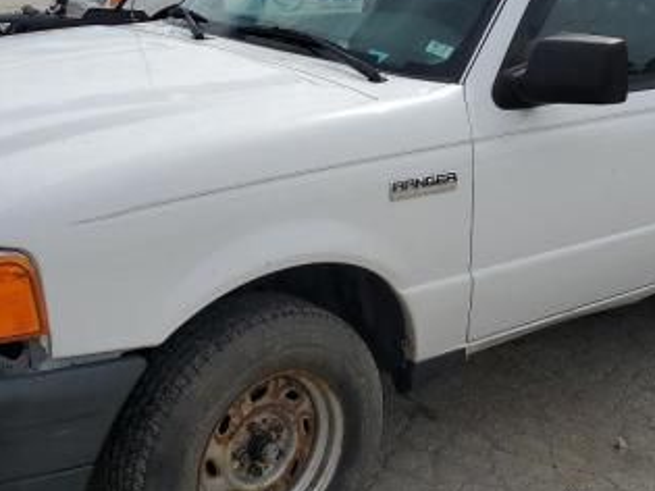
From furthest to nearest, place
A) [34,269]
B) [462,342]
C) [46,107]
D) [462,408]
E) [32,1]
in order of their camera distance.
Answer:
[32,1] > [462,408] > [462,342] > [46,107] > [34,269]

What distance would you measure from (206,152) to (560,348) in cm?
254

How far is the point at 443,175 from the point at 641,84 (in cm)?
99

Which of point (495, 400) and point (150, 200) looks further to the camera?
point (495, 400)

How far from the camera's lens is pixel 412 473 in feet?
11.8

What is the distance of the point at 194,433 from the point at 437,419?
5.08ft

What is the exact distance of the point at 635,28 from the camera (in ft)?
11.7

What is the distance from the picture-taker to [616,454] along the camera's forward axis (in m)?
3.78

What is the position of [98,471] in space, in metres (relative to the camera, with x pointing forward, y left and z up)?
(2.74, 0.57, -0.56)

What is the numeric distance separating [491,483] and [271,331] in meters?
1.22

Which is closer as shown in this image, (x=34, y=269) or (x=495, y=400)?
(x=34, y=269)

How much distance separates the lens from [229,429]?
285 cm

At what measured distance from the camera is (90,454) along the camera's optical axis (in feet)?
8.18

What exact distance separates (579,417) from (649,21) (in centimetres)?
148

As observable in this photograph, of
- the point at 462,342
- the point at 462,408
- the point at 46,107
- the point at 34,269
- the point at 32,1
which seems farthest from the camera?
the point at 32,1

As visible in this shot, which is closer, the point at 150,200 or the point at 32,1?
the point at 150,200

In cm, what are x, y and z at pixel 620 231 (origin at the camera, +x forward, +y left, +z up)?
(356, -98, 5)

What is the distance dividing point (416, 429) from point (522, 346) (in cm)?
95

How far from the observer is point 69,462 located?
8.10 feet

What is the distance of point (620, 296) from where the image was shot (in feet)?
12.3

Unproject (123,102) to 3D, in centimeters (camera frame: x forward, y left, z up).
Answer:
(280, 53, 37)

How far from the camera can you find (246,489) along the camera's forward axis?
2942mm

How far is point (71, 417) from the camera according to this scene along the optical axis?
2.42 metres
